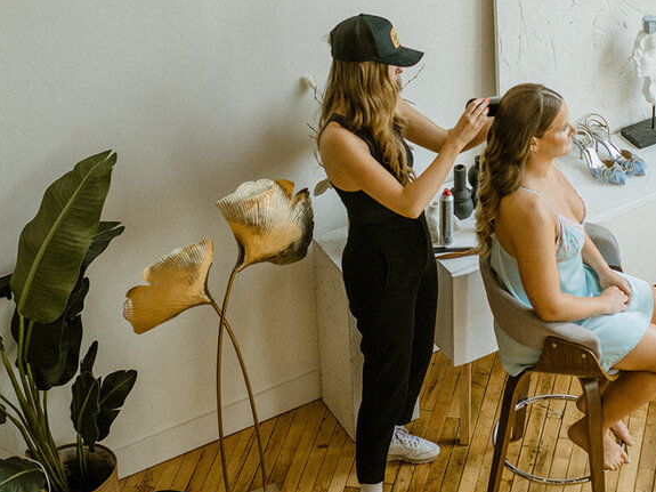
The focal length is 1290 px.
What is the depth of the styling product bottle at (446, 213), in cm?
422.3
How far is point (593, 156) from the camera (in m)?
4.57
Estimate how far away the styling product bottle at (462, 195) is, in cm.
434.0
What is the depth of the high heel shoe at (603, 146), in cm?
467.6
